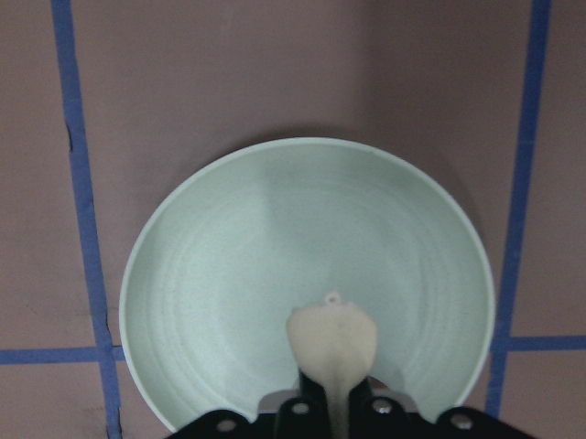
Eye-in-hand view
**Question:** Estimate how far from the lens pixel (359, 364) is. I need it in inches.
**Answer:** about 5.5 in

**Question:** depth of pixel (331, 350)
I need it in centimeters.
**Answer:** about 14.2 cm

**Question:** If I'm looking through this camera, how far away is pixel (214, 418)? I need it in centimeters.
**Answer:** about 10.6 cm

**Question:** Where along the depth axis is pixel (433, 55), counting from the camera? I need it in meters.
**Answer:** about 0.220 m

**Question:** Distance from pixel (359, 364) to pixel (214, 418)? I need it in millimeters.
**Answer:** about 53 mm

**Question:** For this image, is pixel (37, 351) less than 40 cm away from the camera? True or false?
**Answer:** true

